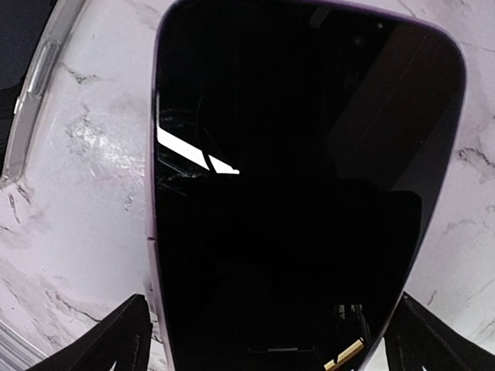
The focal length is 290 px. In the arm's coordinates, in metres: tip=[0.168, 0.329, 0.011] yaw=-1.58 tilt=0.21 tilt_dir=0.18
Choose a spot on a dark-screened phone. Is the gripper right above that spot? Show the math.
Dark-screened phone: pixel (297, 177)
Spot straight below the gripper: (267, 313)
Gap right in the image: about 0.008 m
Gap up in the image: about 0.053 m
Image right, in the arm's axes = (cos(yaw), sin(yaw)) = (cos(-1.58), sin(-1.58)) = (-0.009, -1.000)
Image up, in the arm's axes = (-sin(yaw), cos(yaw)) = (1.000, -0.009)
Move = gap right * image right + gap up * image up = 0.008 * (-0.009, -1.000) + 0.053 * (1.000, -0.009) = (0.053, -0.008) m
New position = tip + move = (0.168, 0.329) + (0.053, -0.008) = (0.221, 0.321) m
Distance to move = sqrt(0.053^2 + (-0.008)^2) = 0.054 m
Lined up (within 0.02 m)? 0.054 >= 0.02, so no
